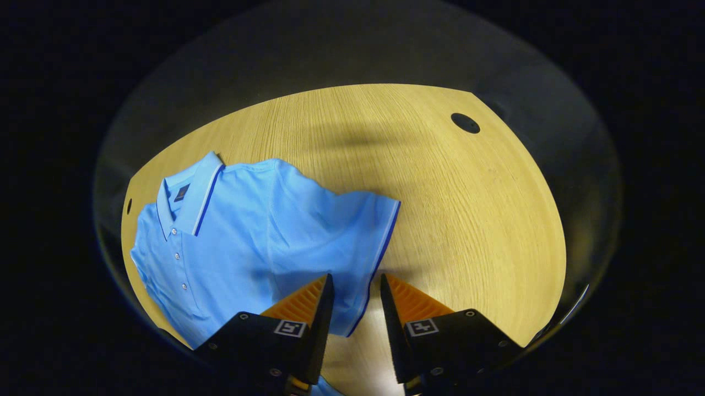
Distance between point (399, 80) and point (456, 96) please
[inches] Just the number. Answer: 4.8
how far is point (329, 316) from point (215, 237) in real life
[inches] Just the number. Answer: 5.4
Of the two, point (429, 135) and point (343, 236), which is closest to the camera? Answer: point (343, 236)
